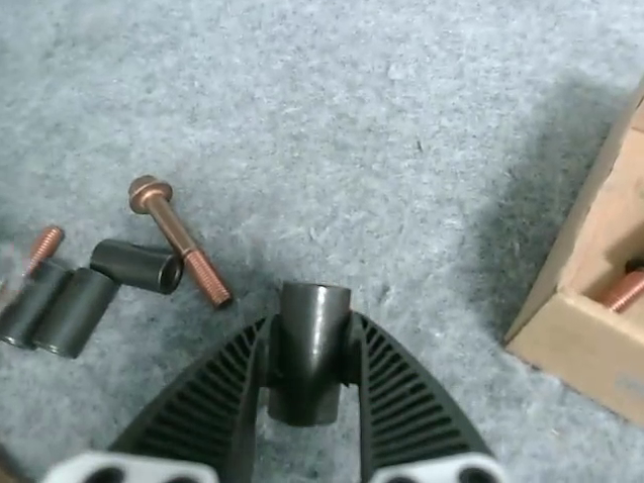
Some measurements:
If I drew a straight line from the loose sleeve near (138,265) to the cardboard box near (580,301), how long would it be? In centimeters, please. 16.2 centimeters.
Is the surface at (320,213) located more distant from the camera compared to the cardboard box near (580,301)? Yes.
does the loose sleeve near (138,265) sit closer to the lens than the held sleeve near (306,356) does No.
I want to know how far the flanged bolt near (178,239) is from the held sleeve near (306,356). In centimeters, please. 10.6 centimeters.
